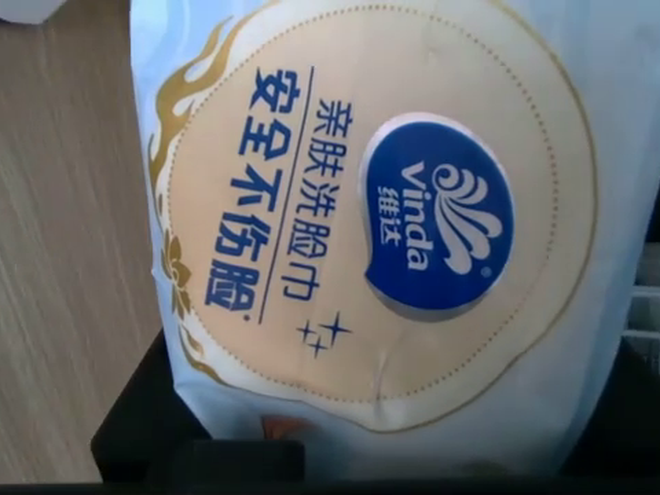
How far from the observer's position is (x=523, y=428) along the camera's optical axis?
65 mm

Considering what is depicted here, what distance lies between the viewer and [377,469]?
6.7cm

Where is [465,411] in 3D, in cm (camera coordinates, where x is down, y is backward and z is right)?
(2.3, -6.4, 1.9)

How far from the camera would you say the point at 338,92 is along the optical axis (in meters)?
0.058

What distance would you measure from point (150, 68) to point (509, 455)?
78 mm

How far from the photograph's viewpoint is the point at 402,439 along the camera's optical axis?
6.5cm

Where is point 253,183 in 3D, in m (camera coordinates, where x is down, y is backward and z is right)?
(-0.009, -0.061, -0.010)

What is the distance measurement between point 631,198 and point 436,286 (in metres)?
0.027

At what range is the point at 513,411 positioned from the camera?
6.4 centimetres

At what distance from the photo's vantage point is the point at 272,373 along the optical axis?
0.066 metres

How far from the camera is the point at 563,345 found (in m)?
0.062

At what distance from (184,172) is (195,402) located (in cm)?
3.6

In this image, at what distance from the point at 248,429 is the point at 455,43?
0.203 ft

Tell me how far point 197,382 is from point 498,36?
0.064 m

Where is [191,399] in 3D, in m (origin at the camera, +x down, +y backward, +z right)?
(0.024, -0.071, -0.022)

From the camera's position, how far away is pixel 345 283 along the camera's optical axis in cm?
6.2

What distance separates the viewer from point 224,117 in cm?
6.1
